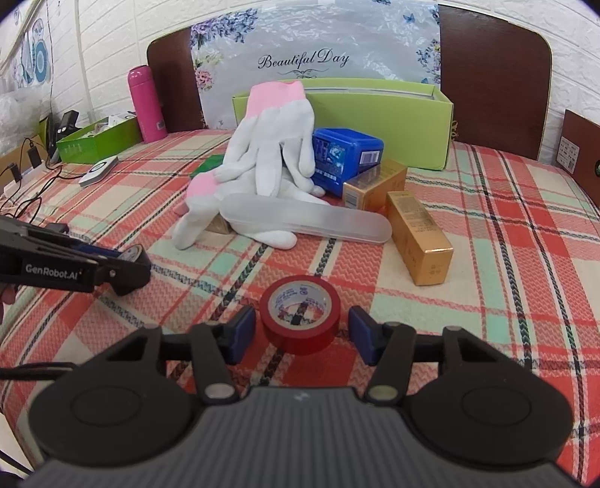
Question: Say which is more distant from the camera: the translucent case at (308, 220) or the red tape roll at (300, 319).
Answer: The translucent case.

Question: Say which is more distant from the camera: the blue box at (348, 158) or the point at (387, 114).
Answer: The point at (387, 114).

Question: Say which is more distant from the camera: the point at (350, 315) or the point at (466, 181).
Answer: The point at (466, 181).

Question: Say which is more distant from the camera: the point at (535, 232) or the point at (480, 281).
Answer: The point at (535, 232).

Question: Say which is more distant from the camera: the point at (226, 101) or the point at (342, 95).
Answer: The point at (226, 101).

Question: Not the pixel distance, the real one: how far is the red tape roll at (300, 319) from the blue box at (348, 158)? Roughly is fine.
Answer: 16 centimeters.

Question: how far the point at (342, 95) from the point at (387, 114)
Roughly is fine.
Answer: 6 centimeters.

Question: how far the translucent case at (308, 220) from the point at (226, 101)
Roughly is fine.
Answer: 44 centimeters.

